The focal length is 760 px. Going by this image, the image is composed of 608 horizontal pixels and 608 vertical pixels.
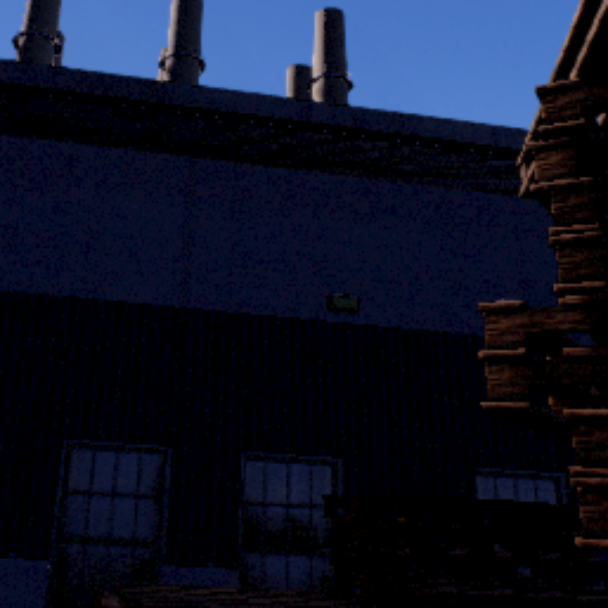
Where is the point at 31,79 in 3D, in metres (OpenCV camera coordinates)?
(-2.01, -1.68, 5.22)

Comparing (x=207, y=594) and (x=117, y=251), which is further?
(x=117, y=251)

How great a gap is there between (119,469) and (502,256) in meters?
7.11

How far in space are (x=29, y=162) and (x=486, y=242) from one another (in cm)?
766

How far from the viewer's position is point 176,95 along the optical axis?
5.52 m

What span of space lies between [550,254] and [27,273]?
8.67 m

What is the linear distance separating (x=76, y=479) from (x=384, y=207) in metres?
6.43

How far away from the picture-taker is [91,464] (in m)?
10.7

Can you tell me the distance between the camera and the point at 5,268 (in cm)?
1079

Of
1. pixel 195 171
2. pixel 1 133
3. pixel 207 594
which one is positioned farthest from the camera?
pixel 195 171

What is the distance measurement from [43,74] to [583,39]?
3755mm

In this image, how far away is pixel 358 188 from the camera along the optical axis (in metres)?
12.8

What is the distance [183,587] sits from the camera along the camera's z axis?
747cm

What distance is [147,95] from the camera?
5462 mm

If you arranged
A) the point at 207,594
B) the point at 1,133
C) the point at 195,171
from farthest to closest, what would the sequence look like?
the point at 195,171 > the point at 1,133 > the point at 207,594

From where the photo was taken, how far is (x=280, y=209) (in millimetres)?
12306

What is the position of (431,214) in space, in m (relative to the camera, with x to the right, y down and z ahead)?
(2.10, -1.63, 13.10)

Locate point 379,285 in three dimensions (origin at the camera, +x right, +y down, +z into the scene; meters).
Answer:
(1.16, -0.41, 12.50)

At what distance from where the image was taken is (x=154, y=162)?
11.9m

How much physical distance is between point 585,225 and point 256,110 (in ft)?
10.8

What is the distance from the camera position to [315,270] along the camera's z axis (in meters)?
12.2
